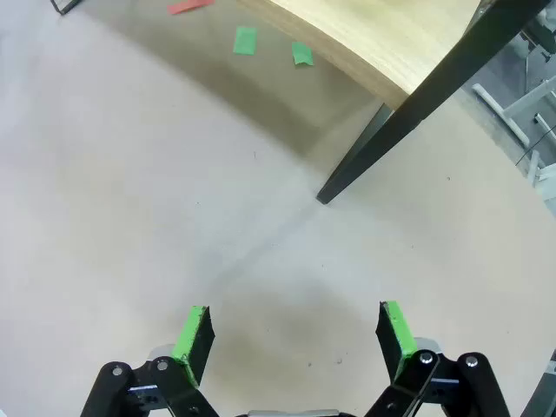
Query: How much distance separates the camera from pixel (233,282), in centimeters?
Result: 25.0 cm.
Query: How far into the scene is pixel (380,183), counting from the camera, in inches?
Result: 11.0 in.
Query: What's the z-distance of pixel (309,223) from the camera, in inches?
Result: 10.5 in.
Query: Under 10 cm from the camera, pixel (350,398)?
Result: No.
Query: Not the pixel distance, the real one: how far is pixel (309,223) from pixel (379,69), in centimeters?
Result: 16.7 cm.
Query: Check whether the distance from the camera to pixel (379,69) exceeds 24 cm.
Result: No.
